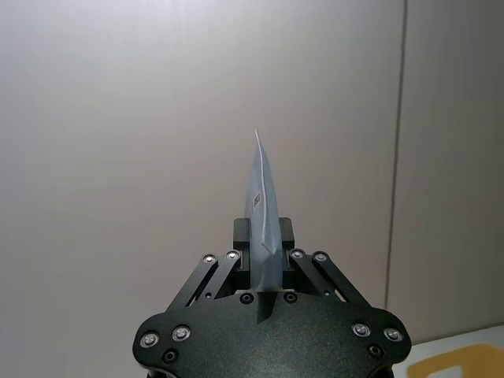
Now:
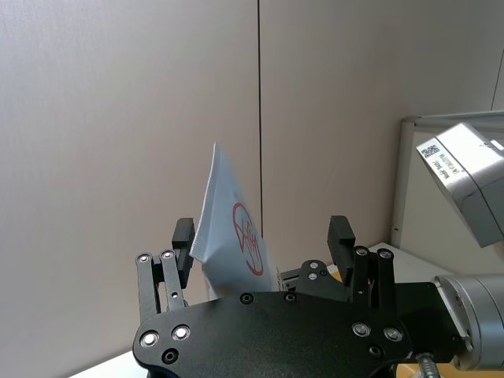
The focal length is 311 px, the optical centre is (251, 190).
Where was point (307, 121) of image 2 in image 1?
[447, 178]
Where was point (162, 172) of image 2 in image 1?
[309, 220]
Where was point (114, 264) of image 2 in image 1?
hidden
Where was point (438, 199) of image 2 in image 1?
out of view
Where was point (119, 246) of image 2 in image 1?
hidden
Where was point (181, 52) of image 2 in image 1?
[334, 118]
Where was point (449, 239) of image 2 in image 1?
out of view
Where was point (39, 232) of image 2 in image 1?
hidden
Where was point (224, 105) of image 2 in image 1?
[366, 162]
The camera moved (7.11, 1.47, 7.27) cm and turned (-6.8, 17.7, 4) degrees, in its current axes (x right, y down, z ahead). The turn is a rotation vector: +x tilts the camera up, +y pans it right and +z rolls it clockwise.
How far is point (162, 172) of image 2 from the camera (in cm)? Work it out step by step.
In image 1: (309, 220)
Lens distortion: small
Corrected for the turn = (309, 220) rotated by (6.8, -17.7, -4) degrees = (213, 182)
Disparity in x = 213 - 162 = 51 px
Pixels from centre = 213 - 251 = -38 px
Depth = (focal length * move right - pixels from centre * move ahead) / disparity = (311 * 7.11 - (-38) * 7.27) / 51 = (2211.21 - (-276.26)) / 51 = 2487.47 / 51 = 48.8 cm
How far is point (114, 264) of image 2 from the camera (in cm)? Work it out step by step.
In image 1: hidden, so can't triangulate
Depth ~ 47.5 cm
